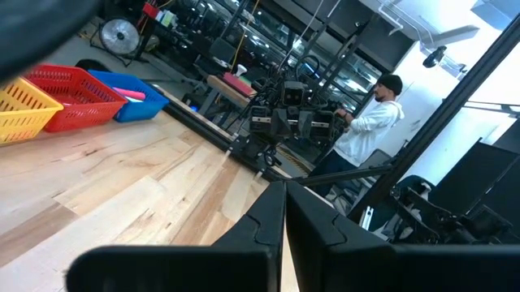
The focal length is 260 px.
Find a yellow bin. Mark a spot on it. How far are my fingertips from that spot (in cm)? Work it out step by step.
Where the fingertips would meet: pixel (286, 194), depth: about 11.0 cm
Yellow bin: pixel (24, 124), depth: about 31.2 cm
Ahead = object depth - fingertip depth = 31.2 - 11.0 = 20.2 cm
Right of the fingertips: about -29.4 cm
Down from the fingertips: about -4.8 cm
Distance = sqrt(ahead^2 + right^2 + down^2) = sqrt(20.2^2 + (-29.4)^2 + (-4.8)^2) = 36.0 cm
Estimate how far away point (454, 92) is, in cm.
66.8
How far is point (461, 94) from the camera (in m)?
0.658
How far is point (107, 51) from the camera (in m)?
3.640
